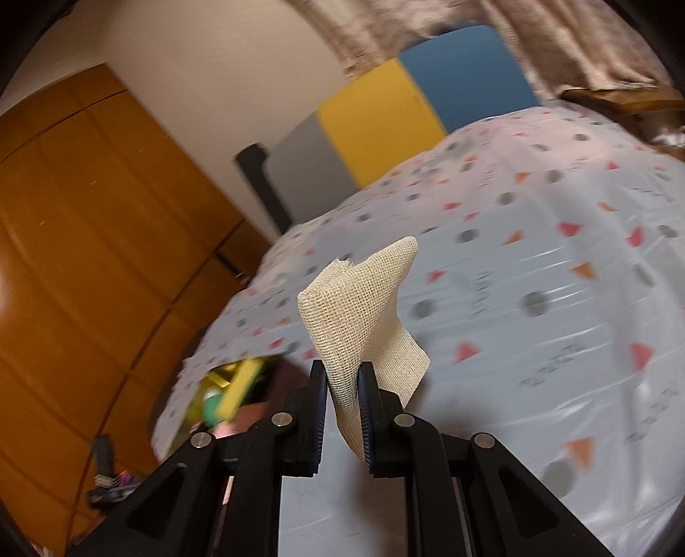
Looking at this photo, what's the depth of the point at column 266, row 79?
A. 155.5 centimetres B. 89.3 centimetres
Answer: B
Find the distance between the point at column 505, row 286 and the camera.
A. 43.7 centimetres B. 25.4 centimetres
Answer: B
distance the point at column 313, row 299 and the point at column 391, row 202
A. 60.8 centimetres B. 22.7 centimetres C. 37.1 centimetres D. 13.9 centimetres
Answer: A
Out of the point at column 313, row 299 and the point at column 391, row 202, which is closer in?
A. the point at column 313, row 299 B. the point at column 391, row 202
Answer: A
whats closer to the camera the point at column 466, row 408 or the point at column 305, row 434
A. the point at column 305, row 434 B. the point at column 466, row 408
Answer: A
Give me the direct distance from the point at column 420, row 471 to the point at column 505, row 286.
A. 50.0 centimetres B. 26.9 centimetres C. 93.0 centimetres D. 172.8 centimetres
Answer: B
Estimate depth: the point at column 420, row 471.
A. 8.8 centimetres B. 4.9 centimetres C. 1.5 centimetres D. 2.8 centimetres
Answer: B
